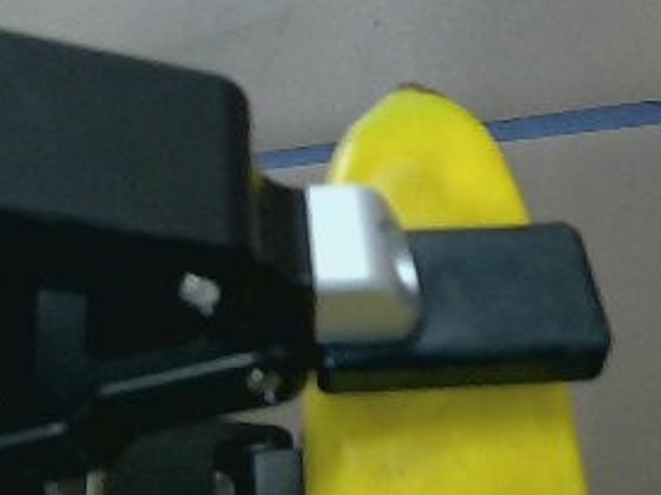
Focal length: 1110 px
### Tell me which of the spot at pixel (x=30, y=404) and the spot at pixel (x=573, y=133) is more distant from the lens.
I'd go with the spot at pixel (x=573, y=133).

### Tell me the distance between the camera and the spot at pixel (x=92, y=301).
The depth is 5.1 inches.

### I need to know if the spot at pixel (x=248, y=340) is closer than 10 inches to the camera.
Yep.

### How far does the spot at pixel (x=544, y=279) sit from the spot at pixel (x=320, y=337)?
About 1.2 inches.

### Range to the spot at pixel (x=320, y=337)?
About 5.4 inches.

### Let me know the depth of the spot at pixel (x=544, y=279).
I'd estimate 5.5 inches.

### Compute the depth of the spot at pixel (x=78, y=325) in camera coordinates.
That's 5.4 inches.

### Give the 3D distance separating the spot at pixel (x=248, y=340) and the spot at pixel (x=30, y=404).
Roughly 1.2 inches.

